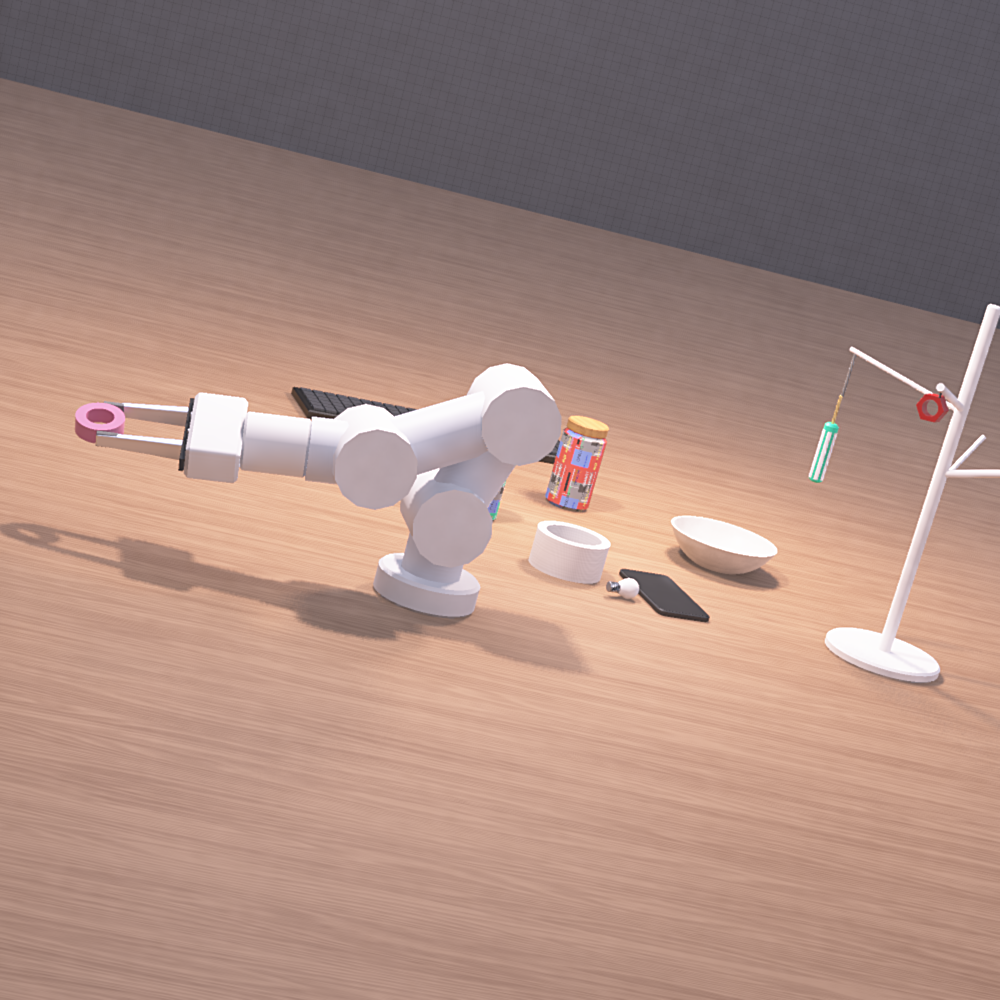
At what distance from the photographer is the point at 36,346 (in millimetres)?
3381

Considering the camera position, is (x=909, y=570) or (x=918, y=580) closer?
(x=909, y=570)

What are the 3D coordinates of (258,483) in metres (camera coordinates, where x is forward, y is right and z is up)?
(2.995, -0.314, 0.021)

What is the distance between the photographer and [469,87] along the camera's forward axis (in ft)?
20.019

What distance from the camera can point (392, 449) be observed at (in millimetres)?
2553

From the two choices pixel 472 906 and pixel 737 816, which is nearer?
pixel 472 906

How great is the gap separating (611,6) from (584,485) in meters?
3.092

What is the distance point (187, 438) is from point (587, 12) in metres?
3.761

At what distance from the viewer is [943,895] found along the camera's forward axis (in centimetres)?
224.2

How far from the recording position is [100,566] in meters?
2.520

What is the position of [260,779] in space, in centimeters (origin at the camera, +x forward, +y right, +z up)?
(207.8, -21.6, -25.2)

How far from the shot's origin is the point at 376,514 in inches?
118.13

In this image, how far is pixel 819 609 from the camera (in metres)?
3.122

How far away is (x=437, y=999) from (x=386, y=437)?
90.8 cm

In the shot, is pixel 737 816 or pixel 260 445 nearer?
pixel 737 816

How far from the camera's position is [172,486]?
2881 mm

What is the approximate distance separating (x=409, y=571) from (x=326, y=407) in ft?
2.585

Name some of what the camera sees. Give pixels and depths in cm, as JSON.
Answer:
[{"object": "nut", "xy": [923, 407], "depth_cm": 281.2}, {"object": "bulb", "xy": [624, 588], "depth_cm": 291.5}]
